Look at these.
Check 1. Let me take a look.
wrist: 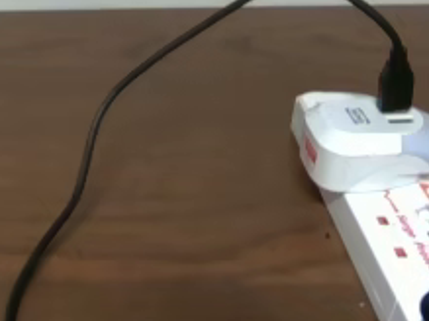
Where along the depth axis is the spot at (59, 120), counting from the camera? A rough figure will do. 0.44m.
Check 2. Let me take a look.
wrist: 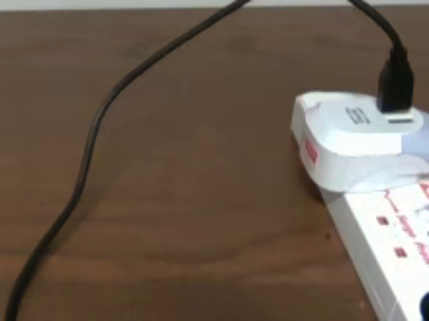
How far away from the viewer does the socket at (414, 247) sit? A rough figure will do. 0.33m.
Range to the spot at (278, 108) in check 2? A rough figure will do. 0.47m.
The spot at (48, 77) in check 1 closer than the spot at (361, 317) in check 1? No.
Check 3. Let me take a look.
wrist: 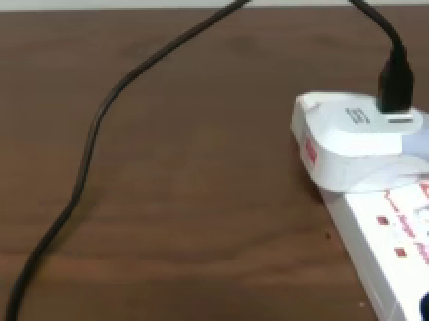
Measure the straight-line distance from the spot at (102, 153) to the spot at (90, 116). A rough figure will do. 0.05m.
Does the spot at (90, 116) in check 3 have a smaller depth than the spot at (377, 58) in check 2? Yes.
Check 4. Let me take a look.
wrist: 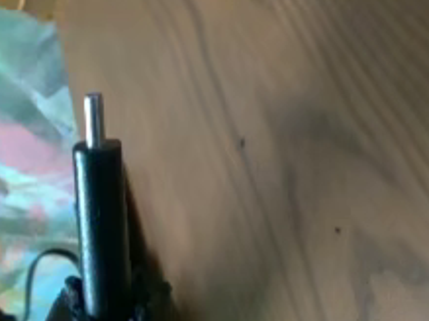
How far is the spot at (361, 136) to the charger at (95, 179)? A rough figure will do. 0.24m.
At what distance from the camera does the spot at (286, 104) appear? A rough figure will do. 0.36m.
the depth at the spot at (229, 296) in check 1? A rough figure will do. 0.33m.
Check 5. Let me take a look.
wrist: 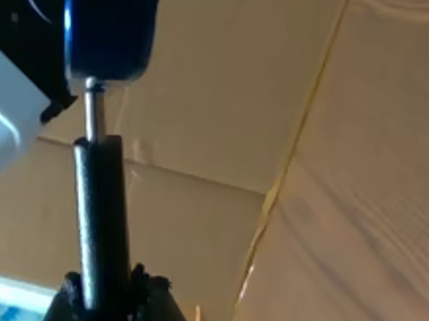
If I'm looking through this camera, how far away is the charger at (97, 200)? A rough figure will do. 0.09m.
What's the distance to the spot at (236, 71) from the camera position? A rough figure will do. 0.78m.
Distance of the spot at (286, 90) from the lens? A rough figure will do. 0.79m.
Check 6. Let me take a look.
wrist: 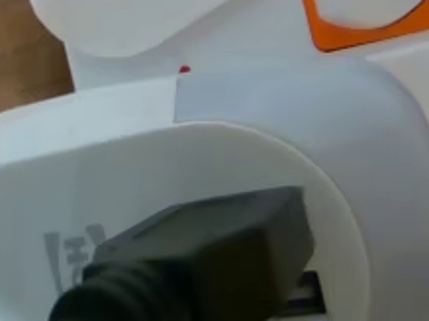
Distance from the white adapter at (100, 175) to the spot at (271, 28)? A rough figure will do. 0.04m.
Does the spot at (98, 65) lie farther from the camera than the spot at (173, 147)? Yes.
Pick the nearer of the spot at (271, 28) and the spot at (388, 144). The spot at (388, 144).
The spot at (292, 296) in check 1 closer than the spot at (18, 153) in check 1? Yes.
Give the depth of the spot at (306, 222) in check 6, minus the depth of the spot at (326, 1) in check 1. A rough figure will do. -0.56m.
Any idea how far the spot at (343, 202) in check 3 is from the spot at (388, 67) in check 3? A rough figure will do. 0.07m.
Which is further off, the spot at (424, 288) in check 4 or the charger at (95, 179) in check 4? The spot at (424, 288) in check 4.
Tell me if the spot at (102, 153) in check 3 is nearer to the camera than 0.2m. No.
